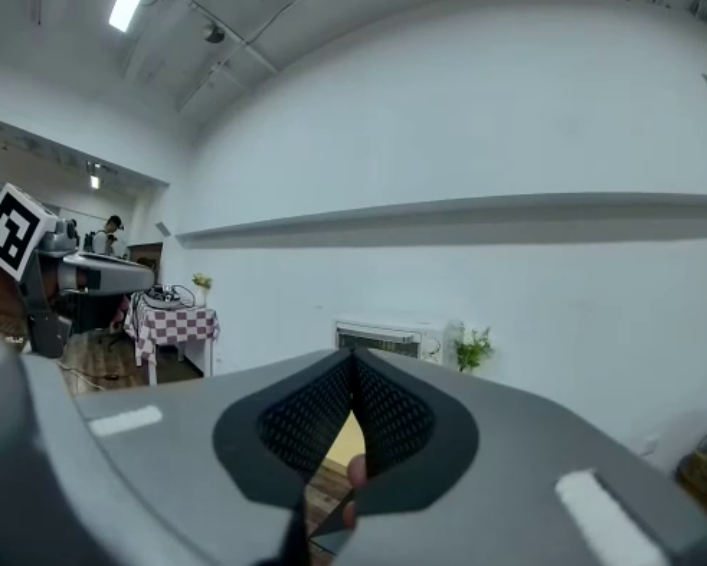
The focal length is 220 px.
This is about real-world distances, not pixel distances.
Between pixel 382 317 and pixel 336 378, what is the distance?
2.679ft

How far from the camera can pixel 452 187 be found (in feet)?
2.498

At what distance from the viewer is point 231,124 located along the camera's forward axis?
5.933ft

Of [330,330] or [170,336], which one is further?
[170,336]

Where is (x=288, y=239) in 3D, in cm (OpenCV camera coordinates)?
(-44.4, -28.8, 142.9)

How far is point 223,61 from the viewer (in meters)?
1.244

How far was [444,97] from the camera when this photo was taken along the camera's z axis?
2.474 ft

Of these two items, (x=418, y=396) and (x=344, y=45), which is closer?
(x=418, y=396)

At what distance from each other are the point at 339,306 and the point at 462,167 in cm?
91.0

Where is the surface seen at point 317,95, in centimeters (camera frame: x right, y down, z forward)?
(-25.7, -128.5, 116.2)

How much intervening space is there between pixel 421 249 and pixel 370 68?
3.879 ft

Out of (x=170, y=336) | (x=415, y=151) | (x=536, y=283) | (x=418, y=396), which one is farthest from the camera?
(x=170, y=336)

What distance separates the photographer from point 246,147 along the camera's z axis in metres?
1.554

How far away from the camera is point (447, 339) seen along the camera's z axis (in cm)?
73.3

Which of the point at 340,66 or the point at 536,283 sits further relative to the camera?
the point at 340,66

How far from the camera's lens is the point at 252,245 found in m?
1.635

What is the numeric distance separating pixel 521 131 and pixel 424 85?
551 mm

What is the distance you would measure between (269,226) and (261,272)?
0.351 meters

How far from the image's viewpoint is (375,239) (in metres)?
1.110

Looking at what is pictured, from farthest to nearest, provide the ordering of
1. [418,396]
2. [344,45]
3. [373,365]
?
1. [344,45]
2. [373,365]
3. [418,396]

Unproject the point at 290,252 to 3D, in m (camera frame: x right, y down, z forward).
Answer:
(-0.425, -0.196, 1.415)

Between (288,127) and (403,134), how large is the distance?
3.054 feet

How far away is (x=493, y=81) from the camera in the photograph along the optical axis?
630mm
